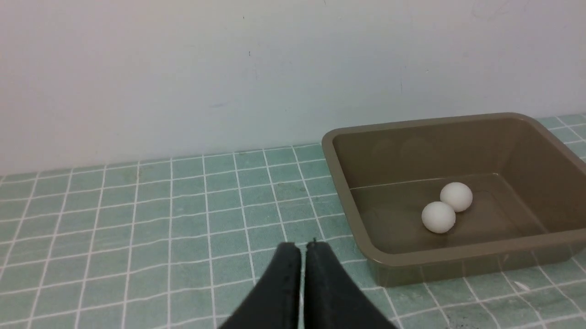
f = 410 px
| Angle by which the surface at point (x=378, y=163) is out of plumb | 7 degrees |
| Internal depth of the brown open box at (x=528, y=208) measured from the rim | 3.5 inches |
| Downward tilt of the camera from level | 40 degrees |
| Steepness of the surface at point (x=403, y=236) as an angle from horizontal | 1 degree |
